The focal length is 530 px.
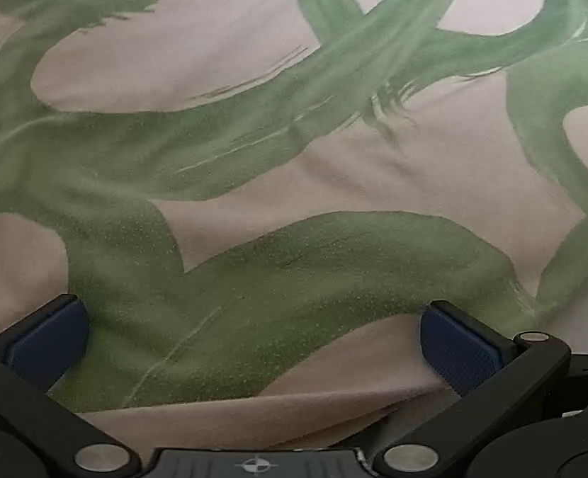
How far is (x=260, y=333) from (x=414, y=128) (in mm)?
94

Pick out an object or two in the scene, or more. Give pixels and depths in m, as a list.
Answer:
- garment (181, 106): 0.178 m

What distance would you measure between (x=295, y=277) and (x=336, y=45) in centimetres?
10.2

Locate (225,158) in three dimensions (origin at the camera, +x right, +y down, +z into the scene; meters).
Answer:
(-0.023, -0.026, 0.172)

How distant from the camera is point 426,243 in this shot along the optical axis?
16.4 cm

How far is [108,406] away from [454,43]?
0.20 m

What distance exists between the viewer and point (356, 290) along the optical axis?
6.04 inches

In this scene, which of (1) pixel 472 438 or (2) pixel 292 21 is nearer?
(1) pixel 472 438

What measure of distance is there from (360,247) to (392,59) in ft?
0.29

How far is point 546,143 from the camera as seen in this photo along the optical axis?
0.635 feet

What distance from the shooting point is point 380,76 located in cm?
19.7

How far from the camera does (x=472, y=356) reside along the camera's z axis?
11.5 centimetres

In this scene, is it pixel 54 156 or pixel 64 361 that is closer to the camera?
pixel 64 361

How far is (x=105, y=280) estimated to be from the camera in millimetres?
149

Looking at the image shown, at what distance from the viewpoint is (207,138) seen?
0.17 metres

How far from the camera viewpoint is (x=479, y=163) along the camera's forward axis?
0.18 m

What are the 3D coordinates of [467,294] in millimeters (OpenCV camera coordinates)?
(54, 18, 158)

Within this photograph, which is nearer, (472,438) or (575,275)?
(472,438)
